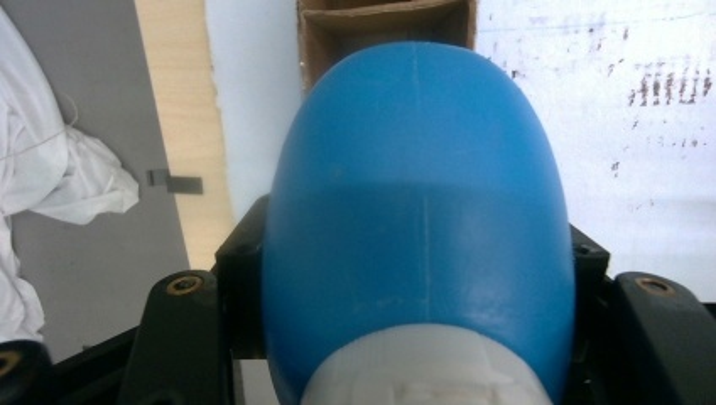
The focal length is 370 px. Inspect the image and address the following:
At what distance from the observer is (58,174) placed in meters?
1.075

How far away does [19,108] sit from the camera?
3.442 feet

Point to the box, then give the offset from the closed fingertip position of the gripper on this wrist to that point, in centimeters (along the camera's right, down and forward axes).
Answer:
(384, 21), offset (0.7, -12.5, 12.3)

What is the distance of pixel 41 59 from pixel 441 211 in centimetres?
142.1

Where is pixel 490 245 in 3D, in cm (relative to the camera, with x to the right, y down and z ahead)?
(2.3, 0.7, 6.4)

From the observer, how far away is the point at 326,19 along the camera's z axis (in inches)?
8.41

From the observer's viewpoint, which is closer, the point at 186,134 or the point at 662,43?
the point at 662,43

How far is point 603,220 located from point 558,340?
40.0 centimetres

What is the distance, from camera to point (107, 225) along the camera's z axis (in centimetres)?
116.1

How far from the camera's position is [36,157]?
1.062 m

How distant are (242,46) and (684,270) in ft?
1.763

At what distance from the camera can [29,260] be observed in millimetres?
1223

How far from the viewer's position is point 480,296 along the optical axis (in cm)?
6.1

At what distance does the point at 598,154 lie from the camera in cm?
37.3

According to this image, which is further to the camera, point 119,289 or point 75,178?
point 119,289

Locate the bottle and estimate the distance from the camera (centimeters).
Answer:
(417, 220), 6.4 centimeters

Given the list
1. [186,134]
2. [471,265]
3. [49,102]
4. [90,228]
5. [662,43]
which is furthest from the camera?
[90,228]

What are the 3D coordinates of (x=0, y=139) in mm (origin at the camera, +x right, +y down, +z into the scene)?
(-1037, -185, 1058)

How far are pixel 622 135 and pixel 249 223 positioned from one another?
0.409 meters
